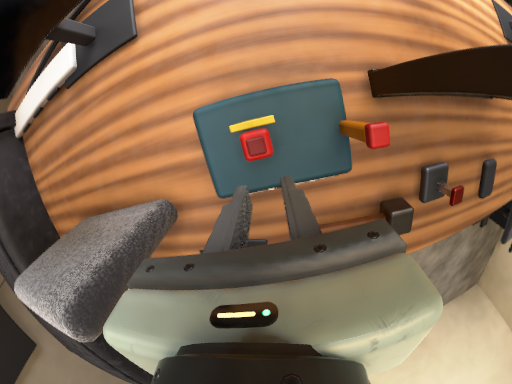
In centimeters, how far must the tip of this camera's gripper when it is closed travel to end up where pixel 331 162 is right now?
16.8

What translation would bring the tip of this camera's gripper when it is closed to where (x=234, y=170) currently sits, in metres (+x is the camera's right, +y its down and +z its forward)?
(-0.043, -0.035, 0.129)

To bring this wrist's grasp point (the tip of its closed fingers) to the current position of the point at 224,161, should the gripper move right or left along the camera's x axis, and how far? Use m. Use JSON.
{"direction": "left", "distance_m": 0.059}

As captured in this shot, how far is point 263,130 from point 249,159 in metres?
0.047

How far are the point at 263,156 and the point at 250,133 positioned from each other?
1.51 inches

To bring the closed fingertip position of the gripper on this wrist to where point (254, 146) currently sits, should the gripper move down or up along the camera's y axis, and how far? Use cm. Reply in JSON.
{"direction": "up", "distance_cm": 6.4}

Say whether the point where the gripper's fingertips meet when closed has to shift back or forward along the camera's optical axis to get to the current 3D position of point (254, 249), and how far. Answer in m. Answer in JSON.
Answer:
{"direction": "back", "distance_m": 0.111}

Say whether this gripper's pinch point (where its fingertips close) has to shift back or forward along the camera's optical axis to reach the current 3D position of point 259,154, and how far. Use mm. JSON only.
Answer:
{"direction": "forward", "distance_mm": 93}

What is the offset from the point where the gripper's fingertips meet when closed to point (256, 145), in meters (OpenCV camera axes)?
(-0.009, -0.066, 0.087)

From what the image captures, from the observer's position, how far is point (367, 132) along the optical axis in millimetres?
181

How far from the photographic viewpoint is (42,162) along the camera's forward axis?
0.422 meters

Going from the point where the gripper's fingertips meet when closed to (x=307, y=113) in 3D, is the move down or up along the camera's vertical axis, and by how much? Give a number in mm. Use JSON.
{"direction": "up", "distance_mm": 118}

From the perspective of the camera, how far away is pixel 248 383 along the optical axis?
0.077ft

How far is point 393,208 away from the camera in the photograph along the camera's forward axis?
0.367 m

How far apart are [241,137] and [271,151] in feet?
0.157

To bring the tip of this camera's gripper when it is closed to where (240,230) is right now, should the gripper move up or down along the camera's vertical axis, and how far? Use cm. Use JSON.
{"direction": "down", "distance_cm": 2.4}

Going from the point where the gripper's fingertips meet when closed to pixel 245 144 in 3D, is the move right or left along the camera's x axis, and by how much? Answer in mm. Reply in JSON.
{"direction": "left", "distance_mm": 24}

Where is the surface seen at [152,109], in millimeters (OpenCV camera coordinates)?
(-222, -177, 363)

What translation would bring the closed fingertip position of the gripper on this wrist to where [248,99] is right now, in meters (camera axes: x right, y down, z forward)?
(-0.020, -0.137, 0.086)

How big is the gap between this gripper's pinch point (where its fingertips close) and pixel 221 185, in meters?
0.155
